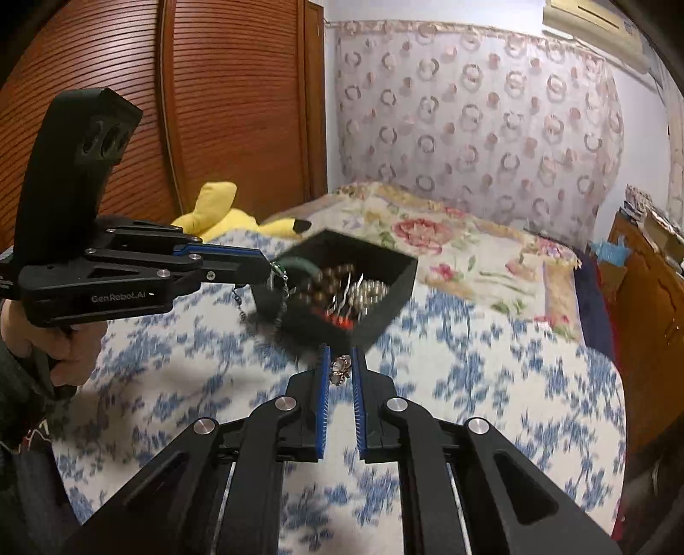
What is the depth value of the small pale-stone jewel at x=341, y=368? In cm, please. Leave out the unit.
11.4
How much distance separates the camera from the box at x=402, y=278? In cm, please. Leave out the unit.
24.5
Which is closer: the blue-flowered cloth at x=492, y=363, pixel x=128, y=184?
blue-flowered cloth at x=492, y=363
